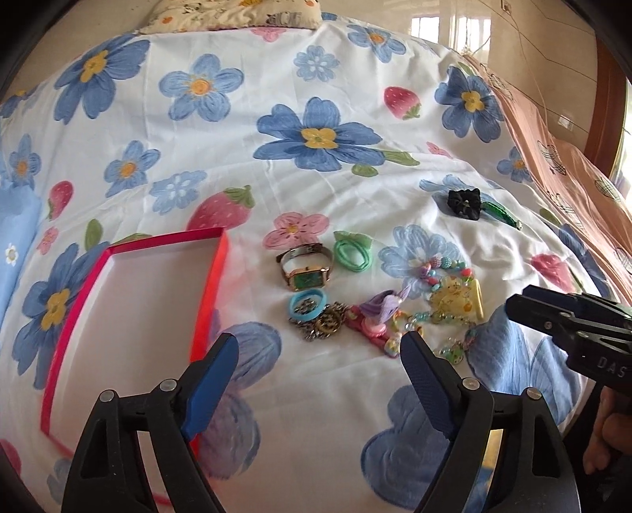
- In this picture, how far from the camera is the point at column 440, row 77? Use a full sentence.
- The distance between the lens and the point at column 440, row 77 is 49.2 centimetres.
- From where this photo was taken, how far away is the point at column 434, row 295? Use a full sentence.
- From where the picture was taken, the point at column 434, row 295 is about 22.1 centimetres away.
- How far away does the point at column 340, row 118 sit from the point where this was shot? Use a full sentence.
- From where the picture was taken, the point at column 340, row 118 is about 51.4 centimetres away.
